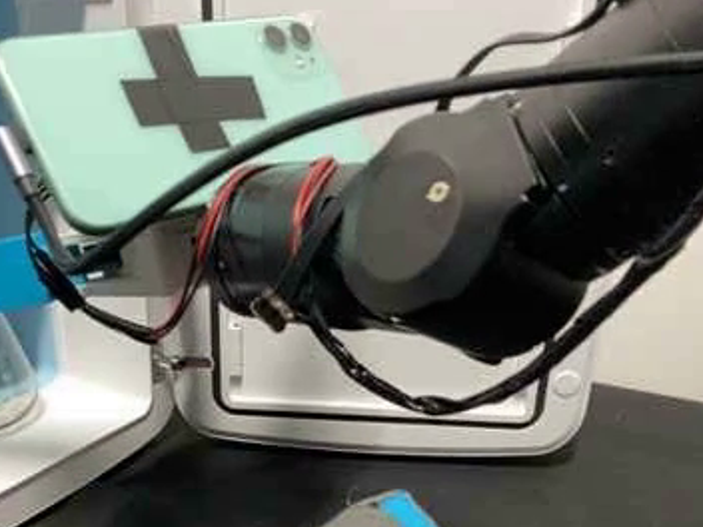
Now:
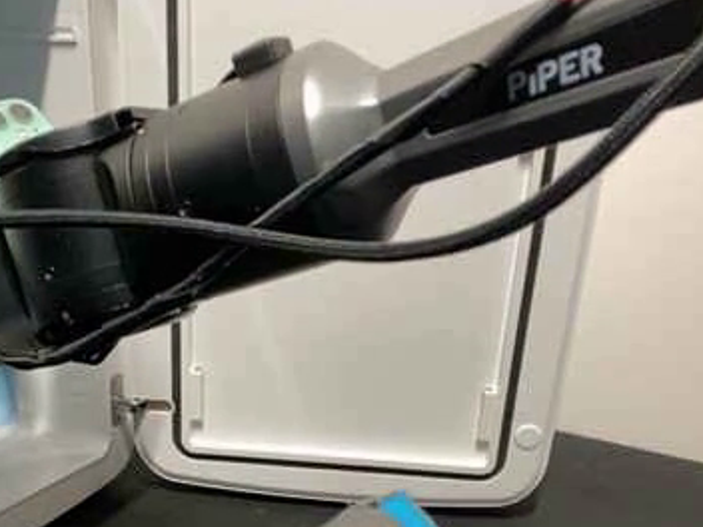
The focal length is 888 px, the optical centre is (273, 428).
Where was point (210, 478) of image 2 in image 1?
[248, 432]
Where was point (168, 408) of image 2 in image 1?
[208, 364]
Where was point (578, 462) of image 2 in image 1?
[616, 413]
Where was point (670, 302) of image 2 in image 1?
out of view
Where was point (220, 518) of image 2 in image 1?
[261, 471]
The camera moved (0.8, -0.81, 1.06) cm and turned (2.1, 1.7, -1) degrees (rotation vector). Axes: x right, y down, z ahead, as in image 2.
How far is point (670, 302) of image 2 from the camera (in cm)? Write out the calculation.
In image 1: out of view, so can't triangulate
Estimated depth: about 64.5 cm
